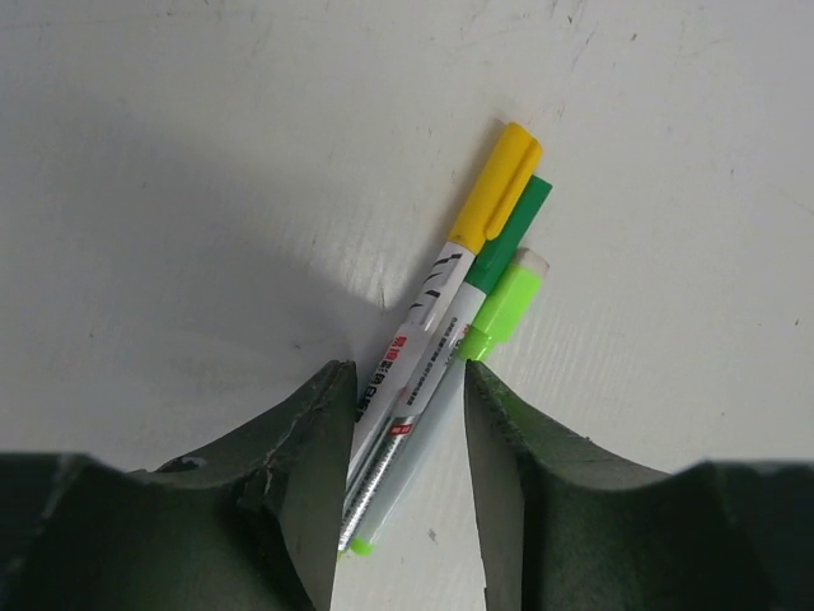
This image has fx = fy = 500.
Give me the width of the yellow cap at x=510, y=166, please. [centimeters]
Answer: 1.3 centimeters
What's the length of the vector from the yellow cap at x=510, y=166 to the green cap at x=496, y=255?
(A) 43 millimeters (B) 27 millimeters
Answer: B
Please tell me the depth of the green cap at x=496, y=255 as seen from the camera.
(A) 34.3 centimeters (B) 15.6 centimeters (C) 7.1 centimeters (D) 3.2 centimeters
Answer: B
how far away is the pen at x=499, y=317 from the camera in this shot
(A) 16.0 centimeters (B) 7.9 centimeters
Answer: A
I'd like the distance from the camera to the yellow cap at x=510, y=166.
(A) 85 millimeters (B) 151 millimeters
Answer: B
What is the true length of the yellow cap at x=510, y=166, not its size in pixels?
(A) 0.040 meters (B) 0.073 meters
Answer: A
